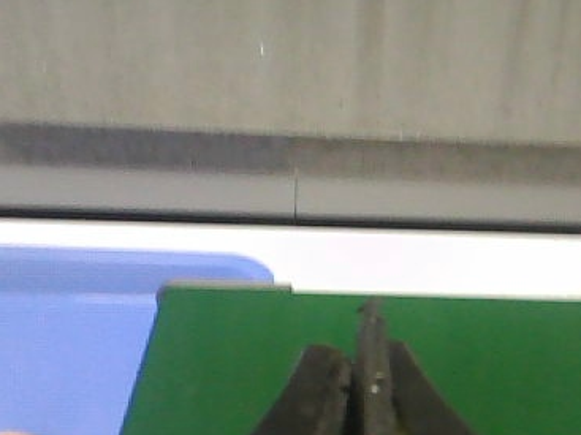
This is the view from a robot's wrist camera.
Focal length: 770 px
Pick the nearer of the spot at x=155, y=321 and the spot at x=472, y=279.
spot at x=155, y=321
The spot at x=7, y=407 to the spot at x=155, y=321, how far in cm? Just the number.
11.0
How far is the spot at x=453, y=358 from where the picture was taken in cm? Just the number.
42.1
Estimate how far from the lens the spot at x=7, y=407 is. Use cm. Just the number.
47.7
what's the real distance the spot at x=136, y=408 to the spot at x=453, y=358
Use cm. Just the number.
16.8
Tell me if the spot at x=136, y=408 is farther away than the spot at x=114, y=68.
no
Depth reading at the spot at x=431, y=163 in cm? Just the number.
61.1
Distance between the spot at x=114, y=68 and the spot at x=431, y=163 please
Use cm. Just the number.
28.9
